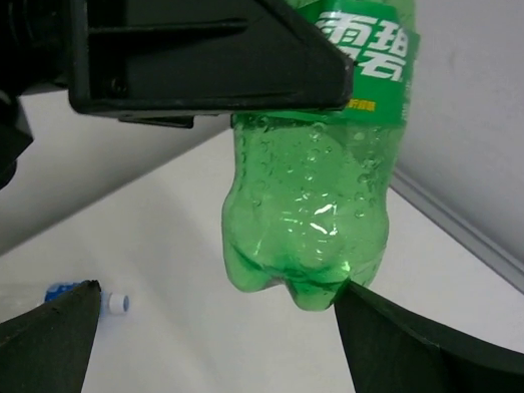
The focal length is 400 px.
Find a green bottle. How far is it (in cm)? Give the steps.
Pixel: (305, 221)
Edges: (234, 127), (397, 154)
Size in the image = sqrt((397 - 234)^2 + (154 - 127)^2) = 165 px
Actual size: about 5.7 cm
Distance from the camera = focal length * actual size / size in the image = 400 * 5.7 / 165 = 13.8 cm
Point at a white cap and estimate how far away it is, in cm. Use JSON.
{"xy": [118, 304], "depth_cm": 58.2}
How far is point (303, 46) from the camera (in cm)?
10.4
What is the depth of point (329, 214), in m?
0.128
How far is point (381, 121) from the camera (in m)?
0.120
